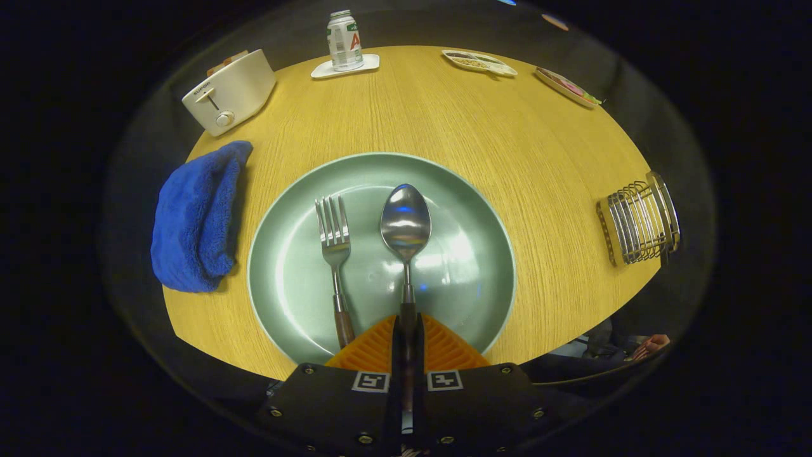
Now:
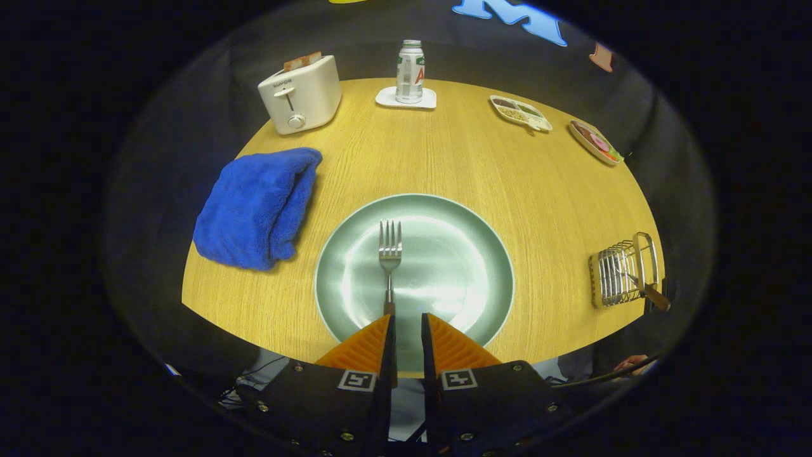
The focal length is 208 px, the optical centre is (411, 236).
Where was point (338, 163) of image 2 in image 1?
[269, 147]
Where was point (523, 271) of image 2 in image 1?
[521, 234]
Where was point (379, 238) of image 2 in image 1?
[319, 224]
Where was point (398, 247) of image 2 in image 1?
[344, 232]
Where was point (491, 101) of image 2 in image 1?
[444, 55]
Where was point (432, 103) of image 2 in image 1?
[375, 64]
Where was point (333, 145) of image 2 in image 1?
[264, 131]
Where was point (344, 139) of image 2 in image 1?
[275, 121]
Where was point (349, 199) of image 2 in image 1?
[282, 183]
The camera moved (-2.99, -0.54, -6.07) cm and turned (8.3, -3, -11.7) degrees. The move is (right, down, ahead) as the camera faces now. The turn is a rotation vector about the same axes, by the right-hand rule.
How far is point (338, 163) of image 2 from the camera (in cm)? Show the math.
Match in image 1: (269, 147)
Lens distortion: too large to triangulate
Depth by eye ≈ 27.6 cm
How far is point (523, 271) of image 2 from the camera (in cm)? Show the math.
Match in image 1: (521, 234)
Lens distortion: too large to triangulate
Depth by eye ≈ 22.2 cm
